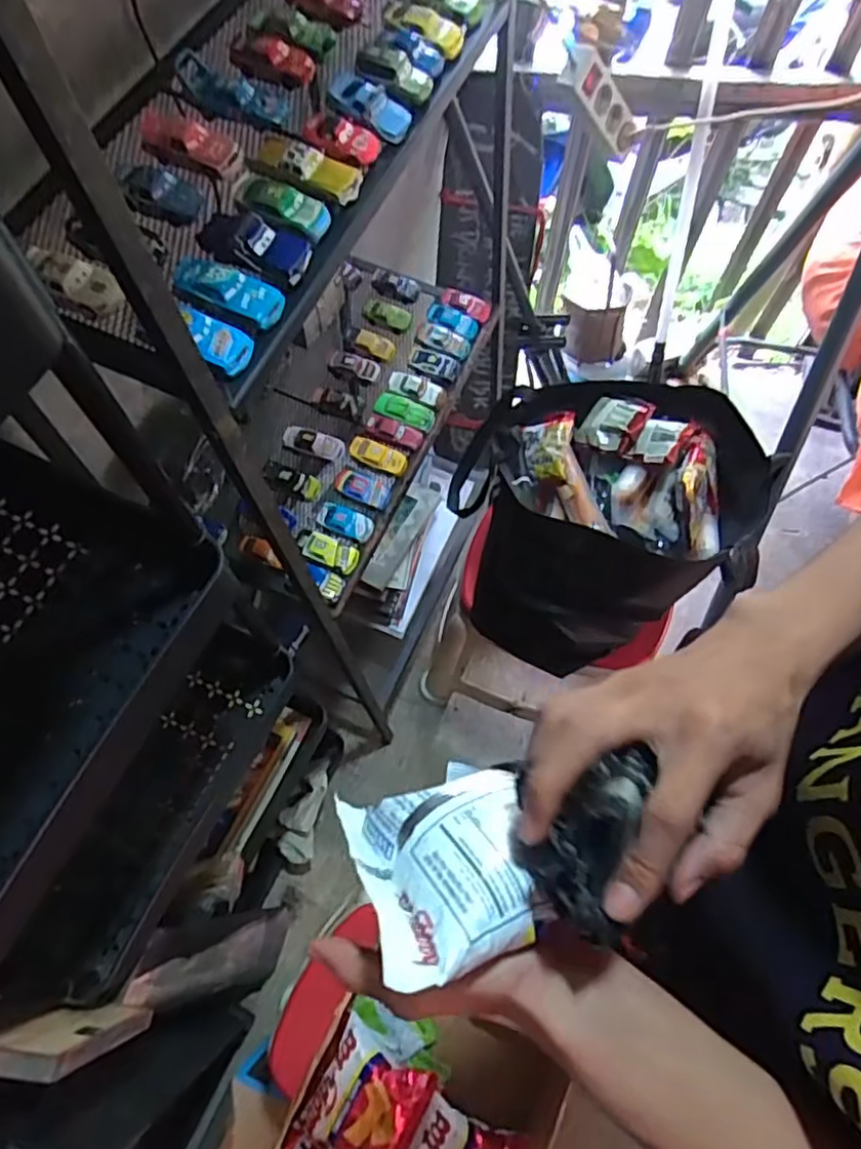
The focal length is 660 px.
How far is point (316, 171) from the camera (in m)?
0.523
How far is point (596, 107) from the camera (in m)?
0.983
